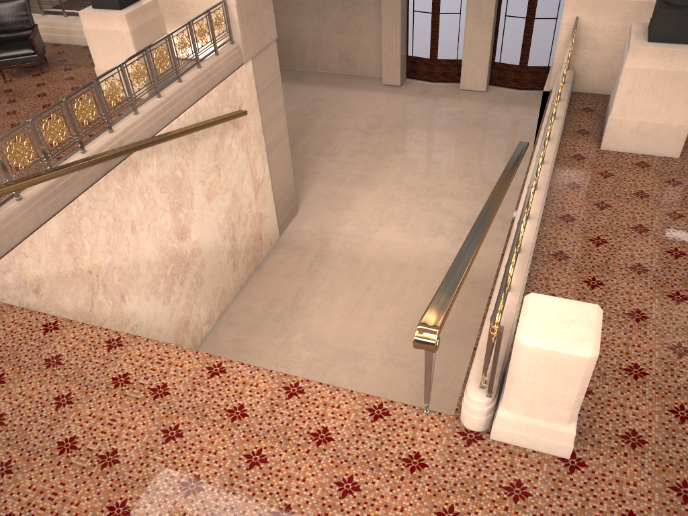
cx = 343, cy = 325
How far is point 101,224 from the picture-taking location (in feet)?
19.8

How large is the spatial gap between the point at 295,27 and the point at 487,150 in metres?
6.47

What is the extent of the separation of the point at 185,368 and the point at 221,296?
4.81 metres

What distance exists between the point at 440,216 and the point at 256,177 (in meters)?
3.35

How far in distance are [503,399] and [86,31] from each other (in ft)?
21.8

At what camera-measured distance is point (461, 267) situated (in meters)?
3.65

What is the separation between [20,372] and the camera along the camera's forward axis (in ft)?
13.2

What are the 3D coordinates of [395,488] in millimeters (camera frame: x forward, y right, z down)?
(3233, 281, 889)

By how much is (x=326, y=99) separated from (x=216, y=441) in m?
12.3

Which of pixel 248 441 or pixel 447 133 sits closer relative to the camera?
pixel 248 441

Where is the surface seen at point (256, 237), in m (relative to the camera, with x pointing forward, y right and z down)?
(9.33, -1.38, -1.39)

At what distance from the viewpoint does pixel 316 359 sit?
8.06 metres

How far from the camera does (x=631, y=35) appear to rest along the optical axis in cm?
529

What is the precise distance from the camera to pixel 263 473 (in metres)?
3.35

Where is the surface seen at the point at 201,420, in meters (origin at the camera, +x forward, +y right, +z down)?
(3.65, -0.88, 0.58)

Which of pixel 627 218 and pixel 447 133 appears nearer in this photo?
pixel 627 218

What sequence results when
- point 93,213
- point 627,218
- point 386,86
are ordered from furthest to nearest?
point 386,86 → point 93,213 → point 627,218

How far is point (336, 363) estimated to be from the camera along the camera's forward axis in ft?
26.2

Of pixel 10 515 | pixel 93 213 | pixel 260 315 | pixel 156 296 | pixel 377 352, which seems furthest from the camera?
pixel 260 315

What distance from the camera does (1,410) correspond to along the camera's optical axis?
12.4ft

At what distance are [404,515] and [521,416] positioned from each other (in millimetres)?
831

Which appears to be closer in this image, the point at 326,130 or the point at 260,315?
the point at 260,315

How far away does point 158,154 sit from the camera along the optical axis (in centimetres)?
666
